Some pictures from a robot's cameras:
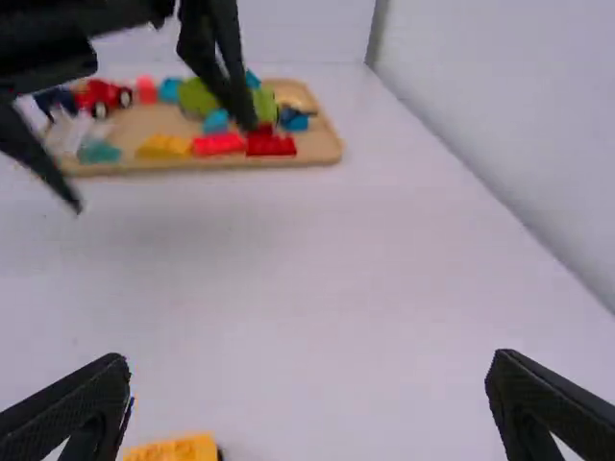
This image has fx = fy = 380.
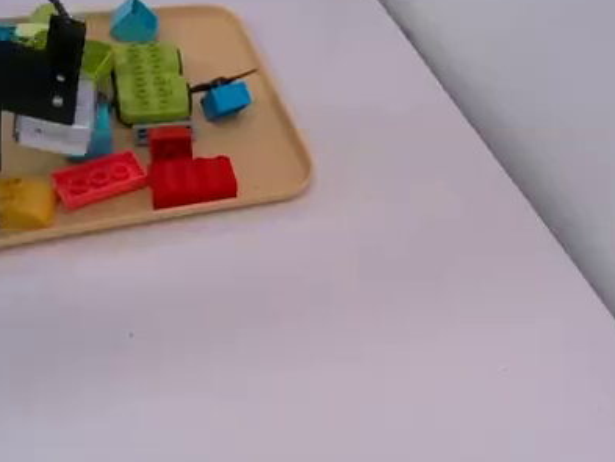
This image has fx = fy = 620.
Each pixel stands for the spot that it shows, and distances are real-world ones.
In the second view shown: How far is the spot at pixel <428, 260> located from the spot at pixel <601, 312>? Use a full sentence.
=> Going straight from the spot at pixel <428, 260> to the spot at pixel <601, 312> covers 141mm.
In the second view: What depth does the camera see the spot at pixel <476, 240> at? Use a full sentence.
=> The spot at pixel <476, 240> has a depth from the camera of 498mm.
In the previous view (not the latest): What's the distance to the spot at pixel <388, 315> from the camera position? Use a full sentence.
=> The spot at pixel <388, 315> sits 330mm from the camera.
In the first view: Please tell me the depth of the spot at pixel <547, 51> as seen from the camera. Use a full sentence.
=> The z-distance from the camera to the spot at pixel <547, 51> is 434mm.
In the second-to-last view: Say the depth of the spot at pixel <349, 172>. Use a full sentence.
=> The camera is separated from the spot at pixel <349, 172> by 495mm.
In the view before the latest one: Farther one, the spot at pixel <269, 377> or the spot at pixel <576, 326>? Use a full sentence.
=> Seen from the camera, of the spot at pixel <269, 377> and the spot at pixel <576, 326> the further one is the spot at pixel <576, 326>.
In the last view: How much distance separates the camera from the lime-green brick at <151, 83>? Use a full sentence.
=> The distance between the lens and the lime-green brick at <151, 83> is 526mm.
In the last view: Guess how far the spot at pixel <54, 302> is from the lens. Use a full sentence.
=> The estimated depth of the spot at pixel <54, 302> from the camera is 405mm.
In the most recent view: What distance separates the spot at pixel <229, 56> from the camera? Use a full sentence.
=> The range from the camera to the spot at pixel <229, 56> is 604mm.
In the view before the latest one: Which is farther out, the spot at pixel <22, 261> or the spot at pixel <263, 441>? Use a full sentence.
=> In terms of distance to the camera, between the spot at pixel <22, 261> and the spot at pixel <263, 441> the larger belongs to the spot at pixel <22, 261>.
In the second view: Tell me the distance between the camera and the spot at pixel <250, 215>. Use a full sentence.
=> The range from the camera to the spot at pixel <250, 215> is 480mm.
